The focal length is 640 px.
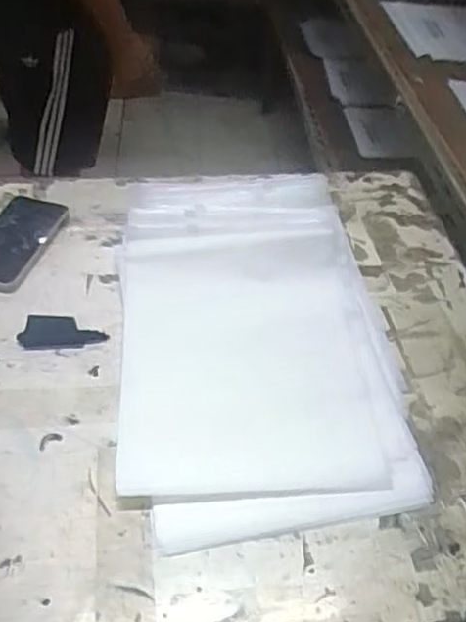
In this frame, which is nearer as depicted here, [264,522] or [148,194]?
[264,522]

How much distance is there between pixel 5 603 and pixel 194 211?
47.1 cm

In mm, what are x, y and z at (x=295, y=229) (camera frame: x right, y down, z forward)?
(76, -100, 786)

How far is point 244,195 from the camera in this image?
0.830 meters

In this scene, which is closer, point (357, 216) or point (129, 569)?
point (129, 569)

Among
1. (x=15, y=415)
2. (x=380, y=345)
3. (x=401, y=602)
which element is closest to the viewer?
(x=401, y=602)

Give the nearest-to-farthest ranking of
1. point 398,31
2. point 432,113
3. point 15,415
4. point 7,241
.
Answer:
1. point 15,415
2. point 7,241
3. point 432,113
4. point 398,31

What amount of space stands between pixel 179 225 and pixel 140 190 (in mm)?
123

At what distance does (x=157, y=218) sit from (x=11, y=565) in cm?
41.8

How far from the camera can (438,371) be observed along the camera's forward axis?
2.282 ft

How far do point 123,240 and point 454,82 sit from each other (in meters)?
0.653

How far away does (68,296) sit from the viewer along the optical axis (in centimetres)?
73.2

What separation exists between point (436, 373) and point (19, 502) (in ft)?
1.435

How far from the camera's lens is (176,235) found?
0.773 meters

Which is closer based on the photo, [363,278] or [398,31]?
[363,278]

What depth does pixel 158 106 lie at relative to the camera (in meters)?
2.292

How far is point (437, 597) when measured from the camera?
533mm

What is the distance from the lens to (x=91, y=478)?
0.588 metres

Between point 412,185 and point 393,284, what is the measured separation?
23.1 cm

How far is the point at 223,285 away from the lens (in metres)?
0.745

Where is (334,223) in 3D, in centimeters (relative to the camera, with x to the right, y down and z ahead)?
(12.7, -10.9, 80.0)

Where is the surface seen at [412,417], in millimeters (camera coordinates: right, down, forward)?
(184, 109, 654)

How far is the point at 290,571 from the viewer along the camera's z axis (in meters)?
0.543
